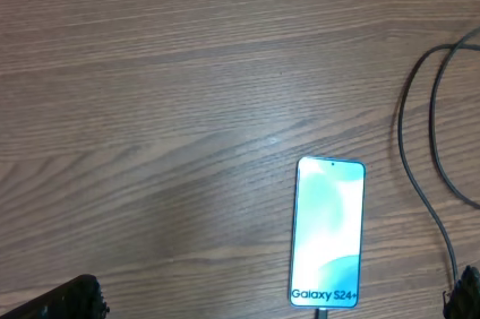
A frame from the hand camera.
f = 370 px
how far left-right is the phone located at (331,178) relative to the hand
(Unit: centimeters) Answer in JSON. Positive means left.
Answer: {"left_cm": -5.2}
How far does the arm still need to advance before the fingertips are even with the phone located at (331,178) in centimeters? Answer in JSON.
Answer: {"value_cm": 28.2}
